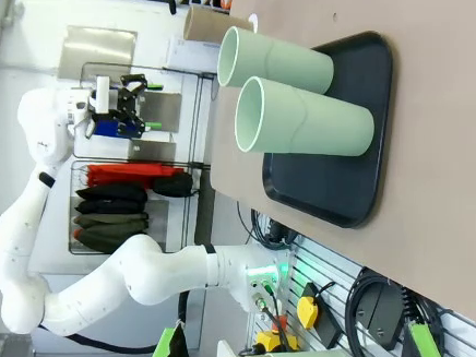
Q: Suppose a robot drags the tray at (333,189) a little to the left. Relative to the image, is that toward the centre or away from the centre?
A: toward the centre
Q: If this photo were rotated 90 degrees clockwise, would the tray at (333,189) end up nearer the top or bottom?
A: bottom
